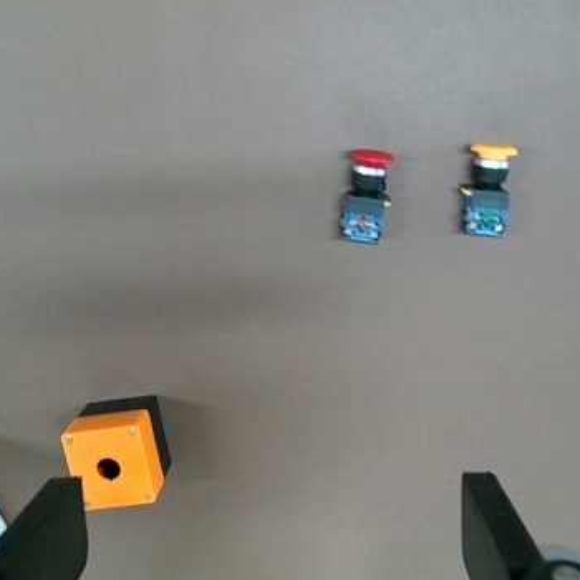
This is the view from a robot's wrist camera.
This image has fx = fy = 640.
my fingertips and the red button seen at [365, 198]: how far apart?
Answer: Around 0.399 m to the red button seen at [365, 198].
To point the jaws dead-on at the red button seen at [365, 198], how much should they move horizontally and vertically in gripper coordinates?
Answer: The in-plane displacement from the gripper axis to the red button seen at [365, 198] amounts to 0.057 m right and 0.061 m up.
